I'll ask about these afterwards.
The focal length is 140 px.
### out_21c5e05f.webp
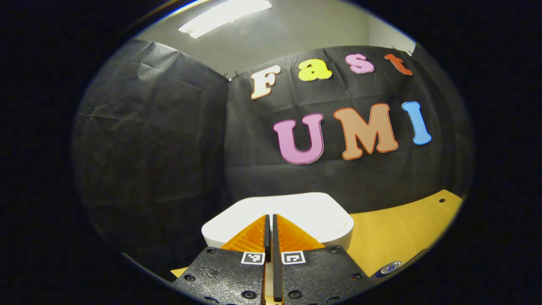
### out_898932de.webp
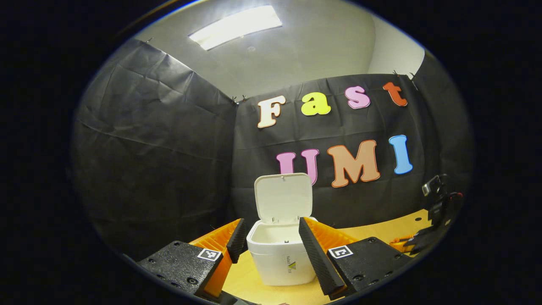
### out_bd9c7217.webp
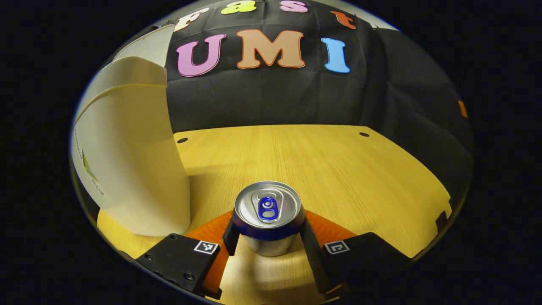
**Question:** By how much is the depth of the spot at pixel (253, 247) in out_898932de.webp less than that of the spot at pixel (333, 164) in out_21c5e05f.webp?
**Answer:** 404 mm.

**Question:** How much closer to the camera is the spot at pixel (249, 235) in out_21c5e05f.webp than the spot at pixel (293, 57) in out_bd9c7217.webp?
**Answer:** 399 mm.

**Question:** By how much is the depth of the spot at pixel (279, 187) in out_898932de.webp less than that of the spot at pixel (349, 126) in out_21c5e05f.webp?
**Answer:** 195 mm.

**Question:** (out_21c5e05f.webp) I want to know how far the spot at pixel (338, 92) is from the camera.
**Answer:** 631 mm.

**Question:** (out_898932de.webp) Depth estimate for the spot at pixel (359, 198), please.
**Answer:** 691 mm.

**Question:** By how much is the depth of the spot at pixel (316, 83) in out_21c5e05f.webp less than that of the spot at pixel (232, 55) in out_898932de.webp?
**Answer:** 639 mm.

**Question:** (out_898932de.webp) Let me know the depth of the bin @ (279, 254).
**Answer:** 255 mm.

